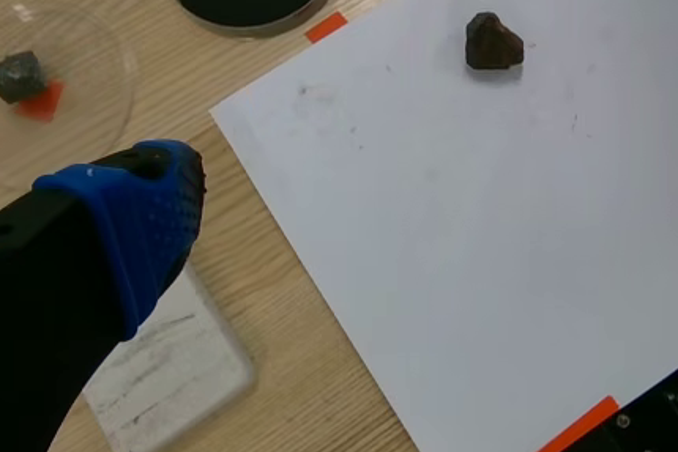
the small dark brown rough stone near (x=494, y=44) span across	2.4 cm.
